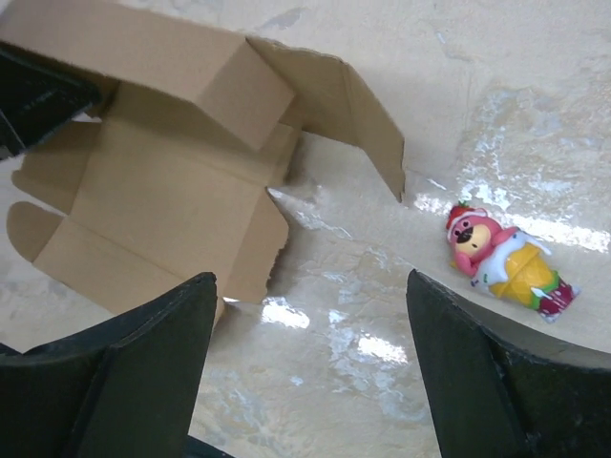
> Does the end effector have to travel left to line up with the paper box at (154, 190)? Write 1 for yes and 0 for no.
1
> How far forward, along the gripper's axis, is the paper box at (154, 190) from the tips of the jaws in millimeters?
145
